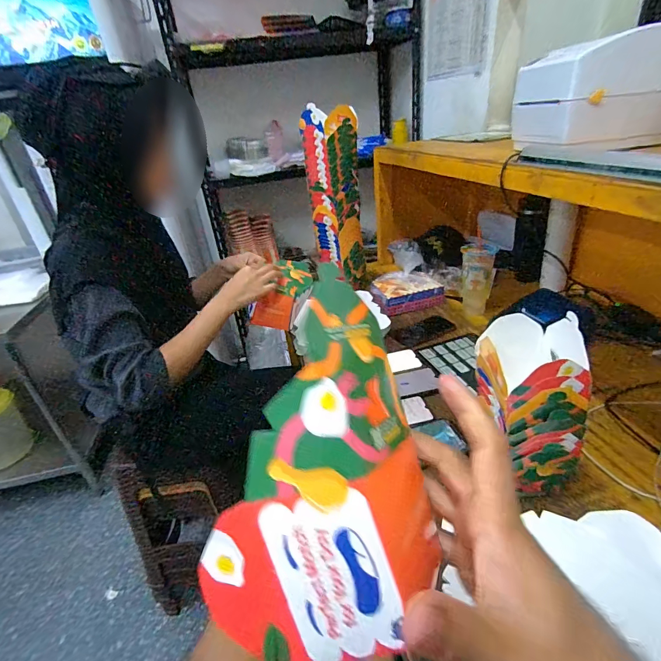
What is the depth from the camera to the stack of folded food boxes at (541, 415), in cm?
51.8
